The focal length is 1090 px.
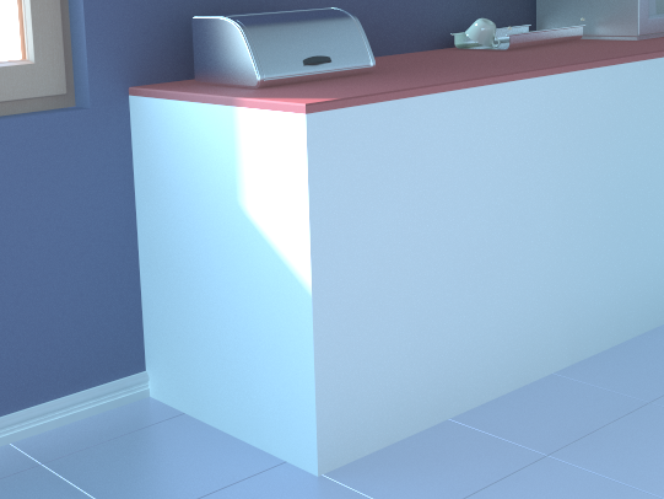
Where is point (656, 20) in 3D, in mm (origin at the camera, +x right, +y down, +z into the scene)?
(949, -675, 3257)

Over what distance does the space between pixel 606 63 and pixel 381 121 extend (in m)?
0.80

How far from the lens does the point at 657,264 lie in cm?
303

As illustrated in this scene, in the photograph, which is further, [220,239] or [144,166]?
[144,166]

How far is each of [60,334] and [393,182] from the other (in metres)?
0.83

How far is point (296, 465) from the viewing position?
227cm

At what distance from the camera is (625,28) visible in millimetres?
3225

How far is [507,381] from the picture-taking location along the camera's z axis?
263 cm

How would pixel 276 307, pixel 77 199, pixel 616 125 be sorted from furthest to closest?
pixel 616 125 > pixel 77 199 > pixel 276 307

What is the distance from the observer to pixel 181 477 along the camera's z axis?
7.31 ft

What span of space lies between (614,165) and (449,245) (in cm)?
64

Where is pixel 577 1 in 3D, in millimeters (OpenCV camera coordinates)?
(739, -748, 3319)

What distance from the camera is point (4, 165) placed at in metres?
2.27

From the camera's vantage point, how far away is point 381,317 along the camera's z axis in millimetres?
2285

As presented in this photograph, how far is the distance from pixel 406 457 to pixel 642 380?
71 cm

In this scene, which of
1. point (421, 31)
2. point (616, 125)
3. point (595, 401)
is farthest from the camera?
point (421, 31)

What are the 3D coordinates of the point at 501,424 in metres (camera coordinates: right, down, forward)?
(0.37, 0.38, 2.47)

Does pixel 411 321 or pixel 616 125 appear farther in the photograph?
pixel 616 125

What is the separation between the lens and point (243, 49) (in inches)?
91.4

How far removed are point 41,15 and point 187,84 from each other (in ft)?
1.21

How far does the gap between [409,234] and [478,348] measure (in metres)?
0.38

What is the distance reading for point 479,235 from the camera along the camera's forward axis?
8.11 ft

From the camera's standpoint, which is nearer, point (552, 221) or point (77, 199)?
point (77, 199)
